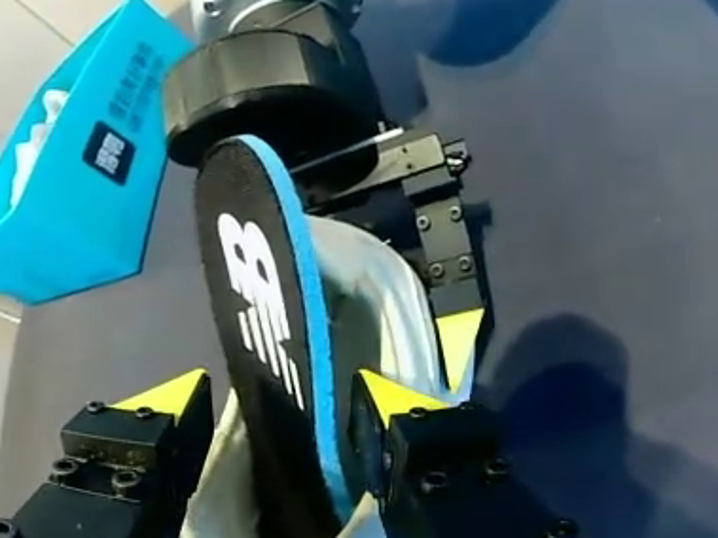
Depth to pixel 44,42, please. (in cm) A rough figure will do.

Close to 140 centimetres.

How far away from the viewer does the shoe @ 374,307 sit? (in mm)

It's roughly 137 millimetres from the lens.

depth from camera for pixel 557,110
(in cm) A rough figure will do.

It's 22 centimetres away.

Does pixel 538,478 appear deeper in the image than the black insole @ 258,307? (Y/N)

Y

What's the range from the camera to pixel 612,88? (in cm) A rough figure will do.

The camera is 21 centimetres from pixel 612,88.

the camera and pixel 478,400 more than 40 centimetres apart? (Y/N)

N

